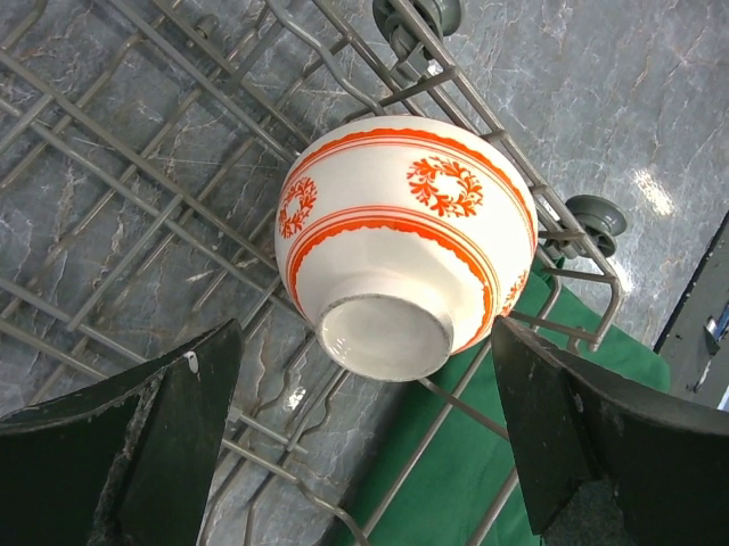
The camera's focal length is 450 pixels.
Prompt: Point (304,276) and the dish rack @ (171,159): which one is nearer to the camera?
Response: Point (304,276).

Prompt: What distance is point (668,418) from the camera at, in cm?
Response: 6.9cm.

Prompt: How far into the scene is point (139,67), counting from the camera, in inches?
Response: 7.4in.

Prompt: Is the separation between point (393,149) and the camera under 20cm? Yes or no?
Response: Yes.

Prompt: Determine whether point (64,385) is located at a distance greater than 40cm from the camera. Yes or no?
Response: No.

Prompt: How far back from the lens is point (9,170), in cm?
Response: 17.4cm.

